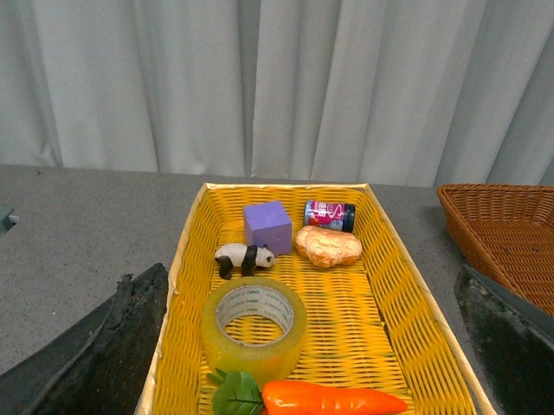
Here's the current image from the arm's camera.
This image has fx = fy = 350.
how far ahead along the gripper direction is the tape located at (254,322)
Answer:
Roughly 8.4 in
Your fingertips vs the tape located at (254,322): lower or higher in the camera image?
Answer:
Higher
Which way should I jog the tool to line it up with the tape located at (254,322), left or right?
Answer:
Left
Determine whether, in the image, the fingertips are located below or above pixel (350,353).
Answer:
Above
